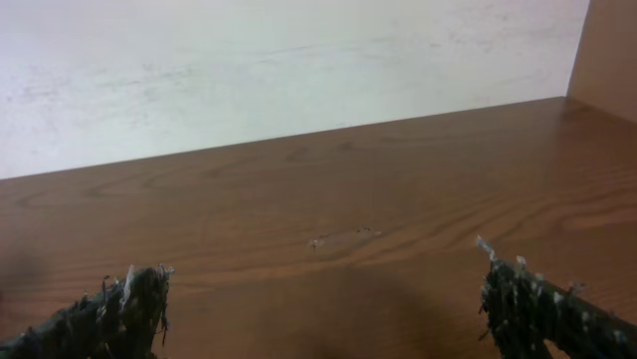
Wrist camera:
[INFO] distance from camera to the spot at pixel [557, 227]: 34.0 cm
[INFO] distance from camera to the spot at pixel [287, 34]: 53.6 cm
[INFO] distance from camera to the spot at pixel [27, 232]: 44.1 cm
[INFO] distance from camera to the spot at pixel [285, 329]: 27.4 cm
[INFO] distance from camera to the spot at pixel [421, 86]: 60.3 cm
